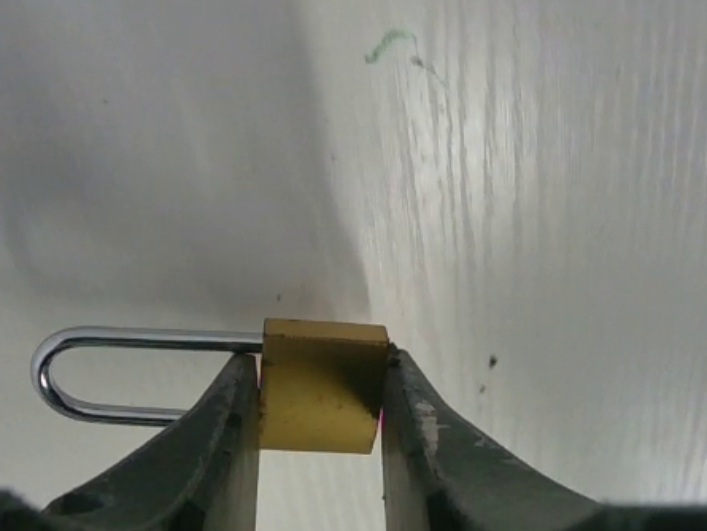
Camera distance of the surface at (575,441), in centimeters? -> 18.5
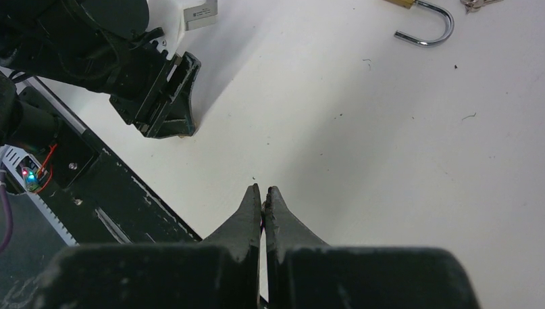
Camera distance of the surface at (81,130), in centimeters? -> 43.8
